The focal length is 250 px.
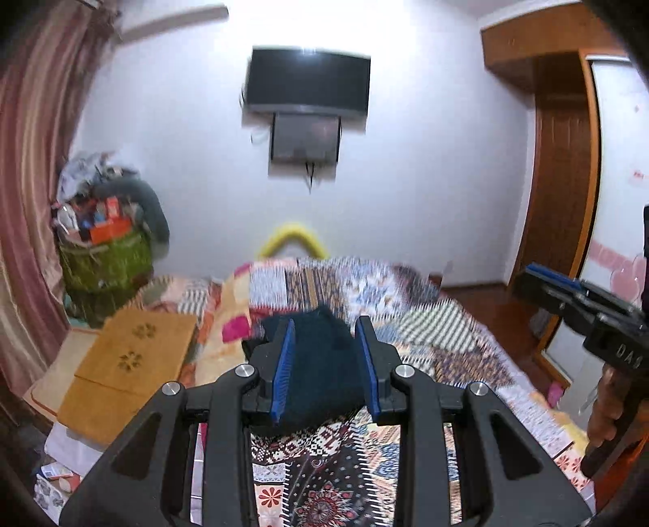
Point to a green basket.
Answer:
[106,260]

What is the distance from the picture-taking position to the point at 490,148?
1578 mm

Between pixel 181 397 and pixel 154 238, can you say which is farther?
pixel 154 238

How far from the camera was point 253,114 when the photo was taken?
4.128 ft

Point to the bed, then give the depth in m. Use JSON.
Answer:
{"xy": [467, 345], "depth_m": 0.606}

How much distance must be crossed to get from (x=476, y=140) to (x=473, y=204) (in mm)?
533

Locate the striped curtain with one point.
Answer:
(37, 162)

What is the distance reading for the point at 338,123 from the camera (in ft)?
4.252

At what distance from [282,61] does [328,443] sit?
1.675 m

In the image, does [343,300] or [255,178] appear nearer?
[343,300]

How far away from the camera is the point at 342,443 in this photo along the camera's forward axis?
320mm

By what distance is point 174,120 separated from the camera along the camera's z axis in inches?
45.68

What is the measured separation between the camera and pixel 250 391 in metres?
0.075

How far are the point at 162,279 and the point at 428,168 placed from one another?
5.702ft

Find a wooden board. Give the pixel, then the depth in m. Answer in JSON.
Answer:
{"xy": [130, 365], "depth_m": 0.458}

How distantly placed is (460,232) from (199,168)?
1.964 metres

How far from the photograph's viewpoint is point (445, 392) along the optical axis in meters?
0.069

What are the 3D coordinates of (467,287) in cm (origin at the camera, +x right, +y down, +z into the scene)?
(133.2, 24.3, 206.6)

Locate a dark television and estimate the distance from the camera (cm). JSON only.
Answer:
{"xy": [308, 81], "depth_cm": 116.6}

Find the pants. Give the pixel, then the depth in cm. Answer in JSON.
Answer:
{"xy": [321, 365], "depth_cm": 45.5}

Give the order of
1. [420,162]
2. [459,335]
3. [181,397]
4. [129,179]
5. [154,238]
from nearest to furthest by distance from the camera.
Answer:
[181,397] < [459,335] < [129,179] < [154,238] < [420,162]

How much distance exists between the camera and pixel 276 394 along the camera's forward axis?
77 millimetres

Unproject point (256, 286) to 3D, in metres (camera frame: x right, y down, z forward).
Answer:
(-0.220, 0.079, 0.779)
